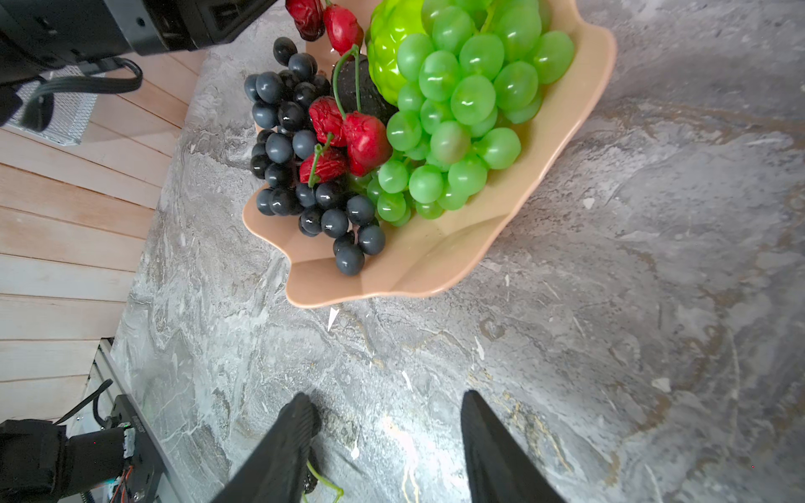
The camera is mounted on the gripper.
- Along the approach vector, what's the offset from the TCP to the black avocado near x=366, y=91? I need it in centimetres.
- around 16.1 centimetres
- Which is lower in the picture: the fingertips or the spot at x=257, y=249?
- the fingertips
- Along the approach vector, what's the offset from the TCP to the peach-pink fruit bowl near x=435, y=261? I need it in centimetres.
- around 6.4 centimetres
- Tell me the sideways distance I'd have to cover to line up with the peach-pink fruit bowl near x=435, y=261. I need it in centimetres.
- 2.9 centimetres right
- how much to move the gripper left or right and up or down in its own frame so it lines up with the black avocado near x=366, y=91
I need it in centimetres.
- 0.9 centimetres left and 9.0 centimetres up
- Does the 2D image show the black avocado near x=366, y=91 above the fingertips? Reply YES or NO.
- YES
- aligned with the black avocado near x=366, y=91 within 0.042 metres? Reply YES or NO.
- NO
